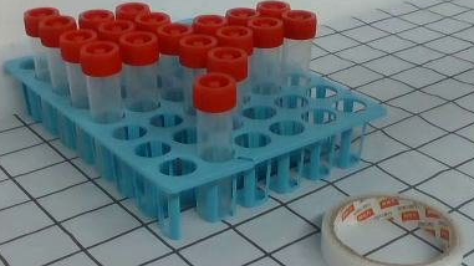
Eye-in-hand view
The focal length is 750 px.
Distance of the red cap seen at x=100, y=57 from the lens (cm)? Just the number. 54.6
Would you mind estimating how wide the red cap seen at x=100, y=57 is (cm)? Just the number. 2.8
